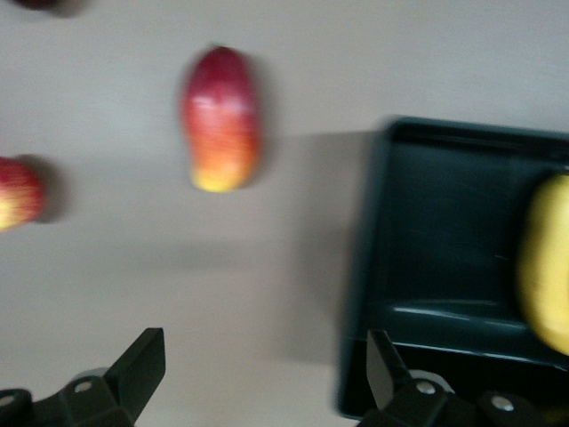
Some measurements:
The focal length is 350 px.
1. Suppose the robot wants the apple located at [17, 191] to leave its view as fast as possible. Should it rotate the camera left or right?
1) left 2) right
2
2. If the apple located at [17, 191] stays put and the banana located at [548, 277] is nudged sideways toward it, is the banana located at [548, 277] nudged left or right?
1) right 2) left
2
3. In a left-right flipped copy of this image, is the gripper to the right or left of the banana located at [548, 277]?
1) right 2) left
1
4. If y grows downward from the top of the photo, does the banana located at [548, 277] have a bigger y than the apple located at [17, 191]?
1) no 2) yes
2
